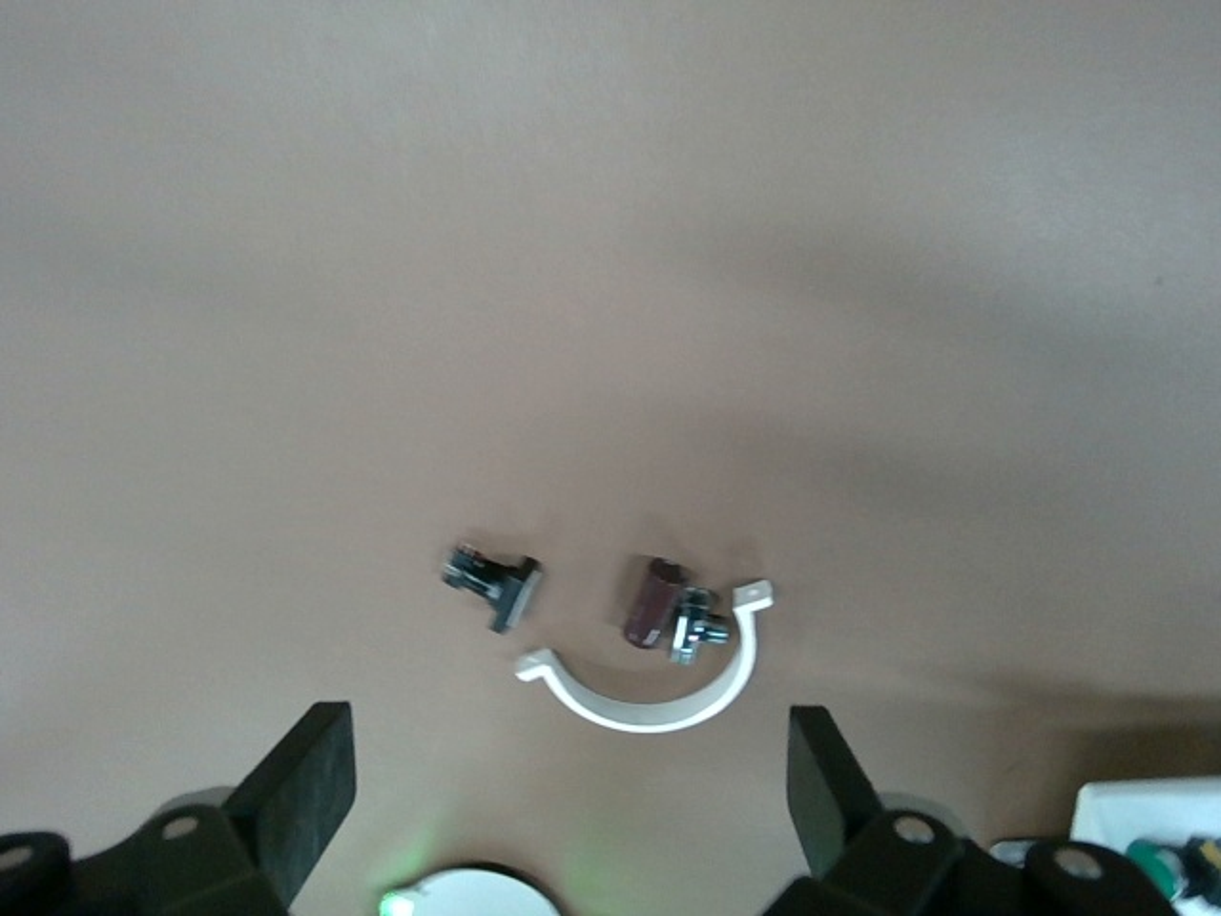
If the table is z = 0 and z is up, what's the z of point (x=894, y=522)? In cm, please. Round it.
0 cm
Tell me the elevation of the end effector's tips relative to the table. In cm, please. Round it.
34 cm
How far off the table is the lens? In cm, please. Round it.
46 cm
